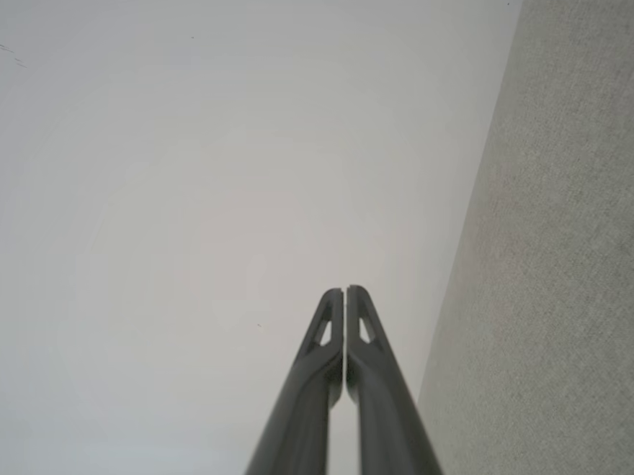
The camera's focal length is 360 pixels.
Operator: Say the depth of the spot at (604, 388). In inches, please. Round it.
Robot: Its depth is about 7 in.
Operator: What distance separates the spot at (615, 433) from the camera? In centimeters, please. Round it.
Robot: It's 17 cm away.
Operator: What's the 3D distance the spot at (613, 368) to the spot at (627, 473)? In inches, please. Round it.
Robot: Just about 2 in.
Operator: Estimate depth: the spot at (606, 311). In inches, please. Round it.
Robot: Approximately 7 in.
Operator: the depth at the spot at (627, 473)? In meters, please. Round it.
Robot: I'd estimate 0.16 m.
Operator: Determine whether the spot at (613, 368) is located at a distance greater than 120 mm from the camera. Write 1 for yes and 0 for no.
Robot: 1
